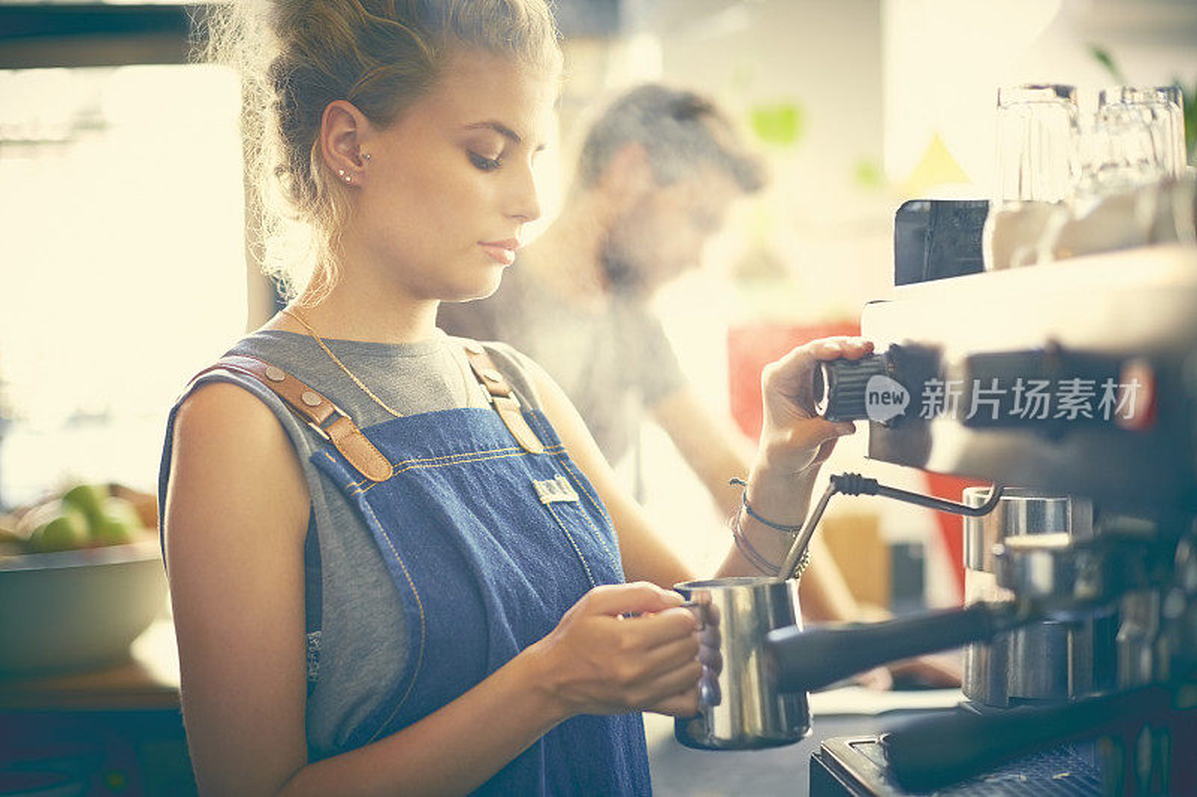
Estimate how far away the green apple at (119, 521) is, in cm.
134.2
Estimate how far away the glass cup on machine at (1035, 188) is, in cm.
78.3
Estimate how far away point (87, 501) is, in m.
1.38
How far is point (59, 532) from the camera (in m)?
1.28
